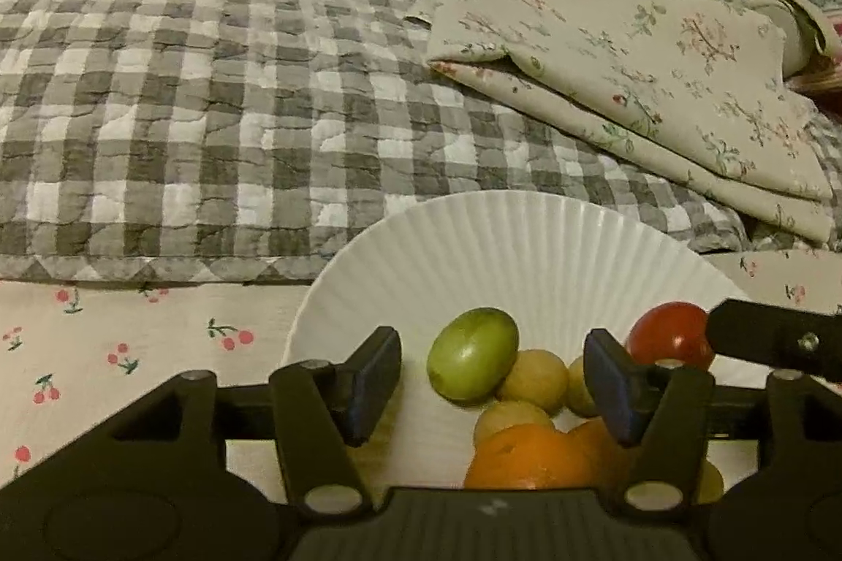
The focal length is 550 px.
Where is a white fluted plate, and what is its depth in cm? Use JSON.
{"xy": [566, 266], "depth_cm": 23.7}
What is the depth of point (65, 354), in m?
0.149
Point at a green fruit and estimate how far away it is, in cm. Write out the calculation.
Location: (473, 351)
Edges: (436, 391), (510, 317)
Apparent size = sqrt((510 - 436)^2 + (391 - 317)^2) = 105 px
Real size: about 3.6 cm
Distance = focal length * real size / apparent size = 550 * 3.6 / 105 = 18.9 cm
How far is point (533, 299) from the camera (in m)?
0.226
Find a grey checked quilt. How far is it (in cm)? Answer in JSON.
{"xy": [153, 88], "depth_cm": 19.3}
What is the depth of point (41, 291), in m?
0.160
